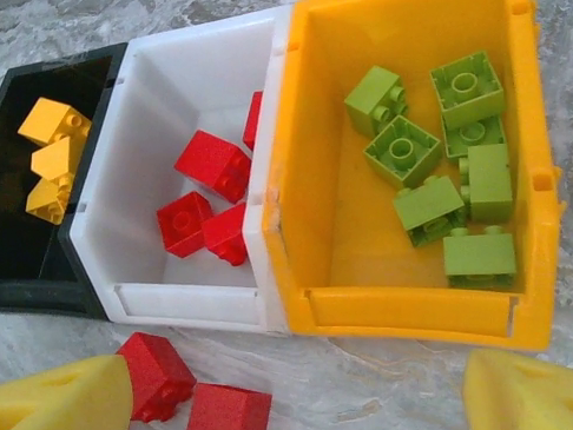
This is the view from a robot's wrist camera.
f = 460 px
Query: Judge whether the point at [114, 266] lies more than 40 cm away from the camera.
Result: no
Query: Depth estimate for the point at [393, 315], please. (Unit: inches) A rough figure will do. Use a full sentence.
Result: The distance between the lens and the point at [393, 315] is 8 in.
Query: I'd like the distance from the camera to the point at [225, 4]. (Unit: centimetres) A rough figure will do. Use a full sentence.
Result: Relative to the camera, the point at [225, 4] sits at a depth of 41 cm.
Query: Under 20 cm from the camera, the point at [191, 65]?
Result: no
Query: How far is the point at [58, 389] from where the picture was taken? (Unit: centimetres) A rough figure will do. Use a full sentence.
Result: The estimated depth of the point at [58, 389] from the camera is 8 cm.
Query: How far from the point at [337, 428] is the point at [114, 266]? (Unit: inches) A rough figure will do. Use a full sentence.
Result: The direct distance between the point at [114, 266] and the point at [337, 428] works out to 6 in.
